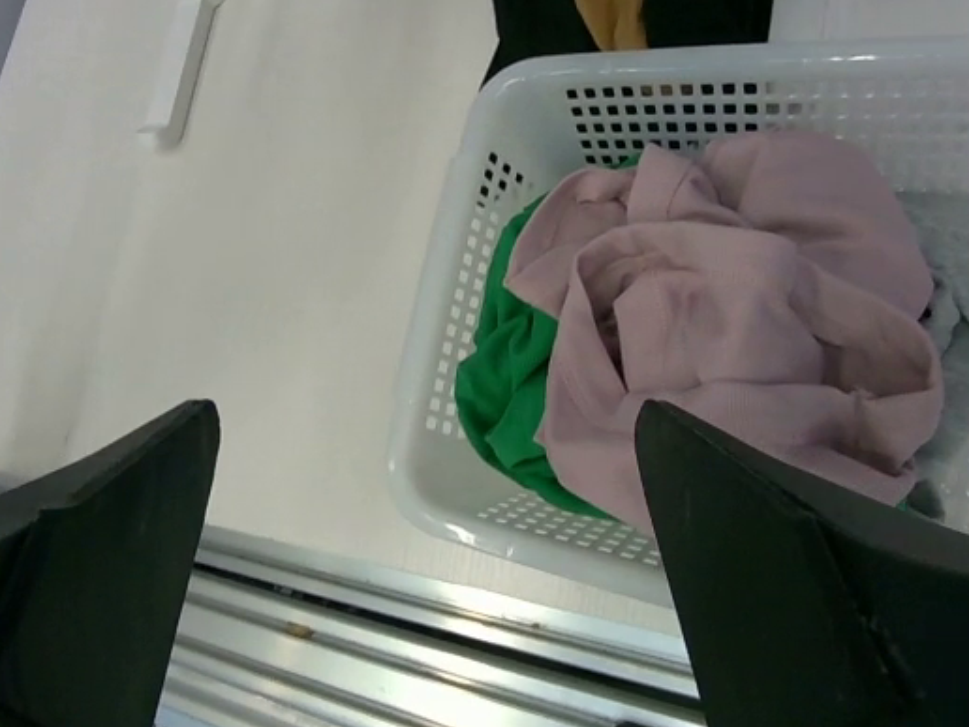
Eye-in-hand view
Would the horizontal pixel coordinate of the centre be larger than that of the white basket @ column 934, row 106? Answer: no
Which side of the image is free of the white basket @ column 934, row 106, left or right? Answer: left
